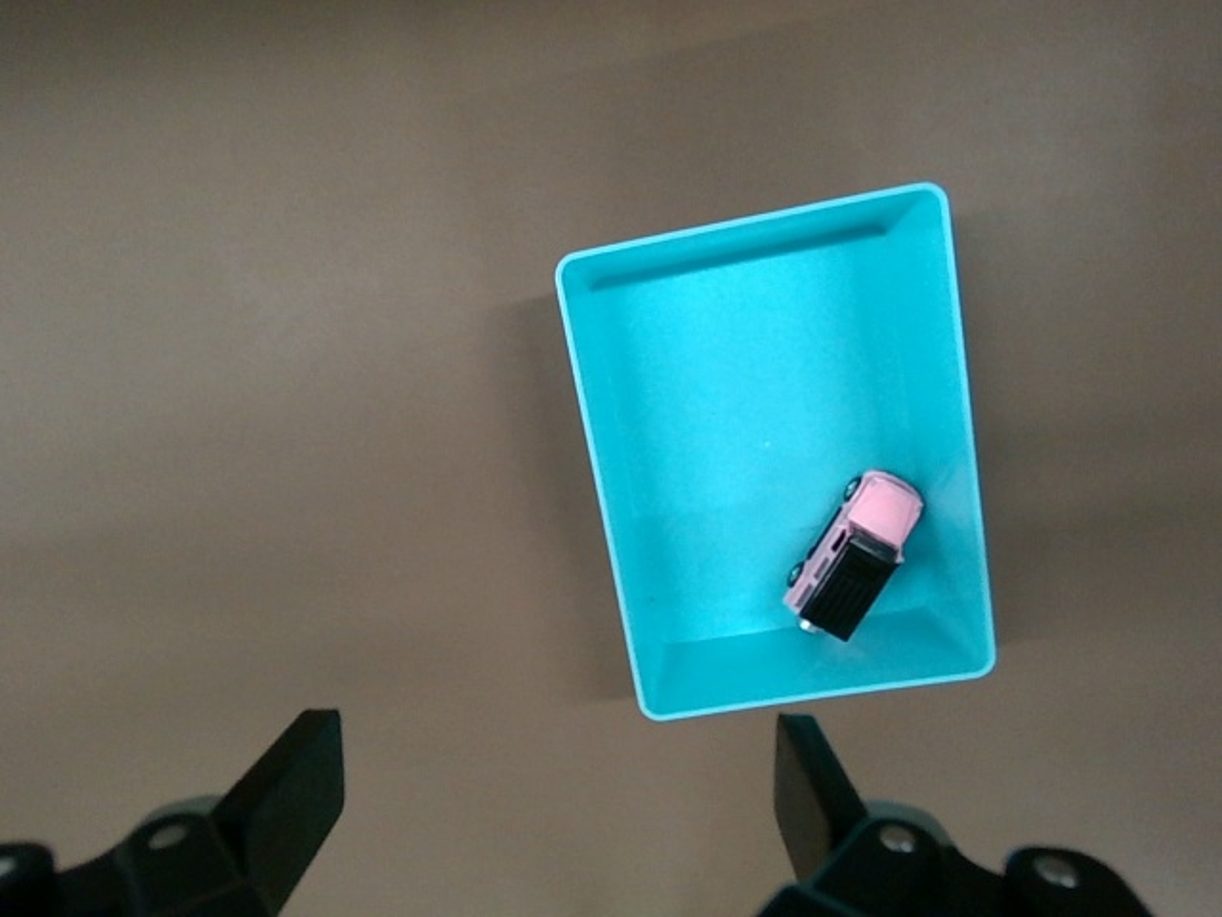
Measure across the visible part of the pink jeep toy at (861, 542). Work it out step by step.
True size ≈ 12.5 cm
Opposite edges: (806, 627), (901, 482)
Size in the image = √((901 - 806)² + (627 - 482)²) = 173 px
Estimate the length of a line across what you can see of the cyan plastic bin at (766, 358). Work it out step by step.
True size ≈ 24.8 cm
Opposite edges: (599, 488), (970, 426)
Size in the image = √((970 - 599)² + (488 - 426)²) = 376 px
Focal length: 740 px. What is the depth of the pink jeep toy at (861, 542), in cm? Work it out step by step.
Distance = focal length · true size / size in the image = 740 · 12.5 / 173 = 53.5 cm
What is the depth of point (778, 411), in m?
0.579
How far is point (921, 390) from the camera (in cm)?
53.0
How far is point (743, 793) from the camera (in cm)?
63.7
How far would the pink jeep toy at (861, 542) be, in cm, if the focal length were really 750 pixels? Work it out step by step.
Distance = focal length · true size / size in the image = 750 · 12.5 / 173 = 54.2 cm
